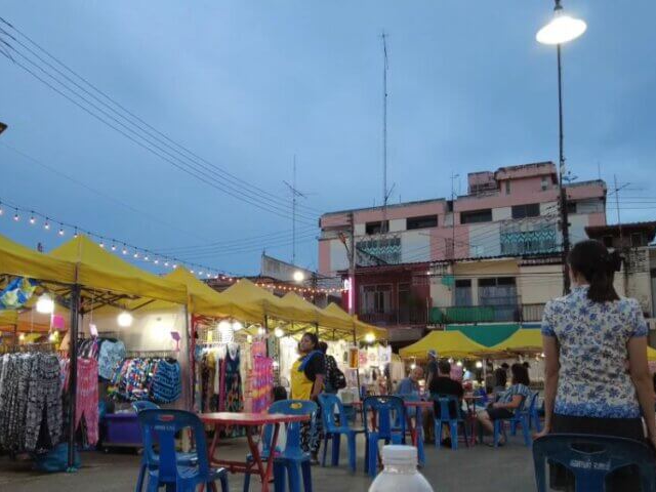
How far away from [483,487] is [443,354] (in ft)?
40.7

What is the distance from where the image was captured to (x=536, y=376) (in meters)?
31.6

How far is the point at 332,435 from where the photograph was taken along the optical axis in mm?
8867

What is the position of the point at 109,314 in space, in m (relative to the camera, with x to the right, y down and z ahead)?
(-3.76, 1.18, 11.57)

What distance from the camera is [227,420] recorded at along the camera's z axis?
5196 mm

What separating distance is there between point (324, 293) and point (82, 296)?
73.6 feet

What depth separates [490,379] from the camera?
26344 mm

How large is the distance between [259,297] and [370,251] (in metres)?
25.1

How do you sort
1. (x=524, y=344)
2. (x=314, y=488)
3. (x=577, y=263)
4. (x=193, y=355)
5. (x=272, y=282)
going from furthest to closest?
1. (x=272, y=282)
2. (x=524, y=344)
3. (x=193, y=355)
4. (x=314, y=488)
5. (x=577, y=263)

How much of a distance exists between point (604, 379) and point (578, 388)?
0.11 meters

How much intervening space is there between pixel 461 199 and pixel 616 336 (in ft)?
114

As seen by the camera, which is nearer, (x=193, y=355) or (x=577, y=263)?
(x=577, y=263)

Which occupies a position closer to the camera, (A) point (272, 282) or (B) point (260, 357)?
(B) point (260, 357)

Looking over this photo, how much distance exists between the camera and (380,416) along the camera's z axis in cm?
843

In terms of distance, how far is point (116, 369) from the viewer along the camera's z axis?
397 inches

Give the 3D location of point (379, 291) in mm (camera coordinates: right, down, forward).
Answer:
(2591, 2320, 35449)

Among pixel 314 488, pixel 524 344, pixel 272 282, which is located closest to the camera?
pixel 314 488

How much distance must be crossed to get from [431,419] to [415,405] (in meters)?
3.56

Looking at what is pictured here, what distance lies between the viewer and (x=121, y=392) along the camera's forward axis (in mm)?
9893

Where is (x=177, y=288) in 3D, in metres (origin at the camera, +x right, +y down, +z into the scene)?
(-2.14, 0.61, 9.70)

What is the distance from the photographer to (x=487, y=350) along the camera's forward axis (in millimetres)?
19385

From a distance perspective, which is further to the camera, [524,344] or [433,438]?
[524,344]

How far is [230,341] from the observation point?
13098 millimetres
